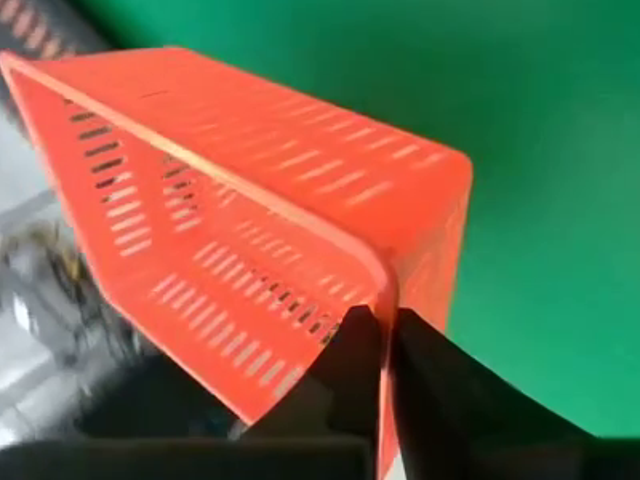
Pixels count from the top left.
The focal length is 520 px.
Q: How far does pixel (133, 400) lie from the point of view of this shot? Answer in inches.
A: Close to 73.5 inches.
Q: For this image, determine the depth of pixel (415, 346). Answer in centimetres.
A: Close to 8.4 centimetres.
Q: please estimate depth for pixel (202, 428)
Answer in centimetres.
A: Approximately 198.8 centimetres.
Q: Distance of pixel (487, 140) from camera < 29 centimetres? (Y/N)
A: Y
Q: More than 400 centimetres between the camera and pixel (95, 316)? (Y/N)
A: N
